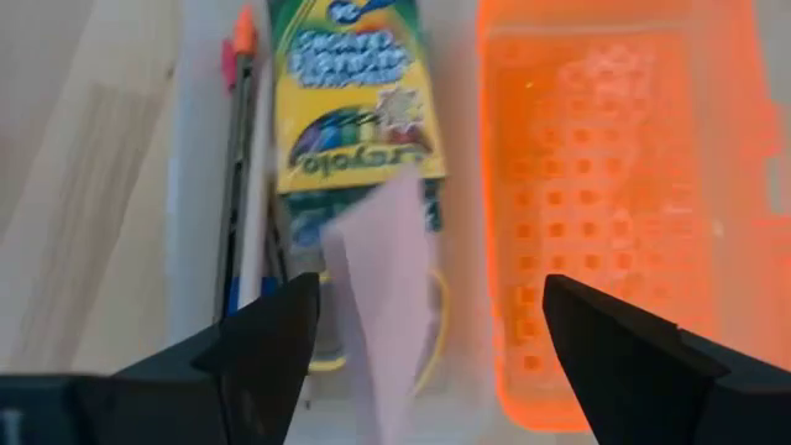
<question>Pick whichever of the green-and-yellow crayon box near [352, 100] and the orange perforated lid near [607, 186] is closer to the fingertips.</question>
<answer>the green-and-yellow crayon box</answer>
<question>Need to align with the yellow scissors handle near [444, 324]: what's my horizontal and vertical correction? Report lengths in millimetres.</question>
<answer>16 millimeters right / 63 millimeters down</answer>
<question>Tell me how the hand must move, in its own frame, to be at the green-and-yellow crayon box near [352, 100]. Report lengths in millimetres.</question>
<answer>27 millimeters left / 45 millimeters up / 82 millimeters forward</answer>
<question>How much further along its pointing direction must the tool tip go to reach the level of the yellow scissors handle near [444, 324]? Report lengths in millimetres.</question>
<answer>77 millimeters</answer>
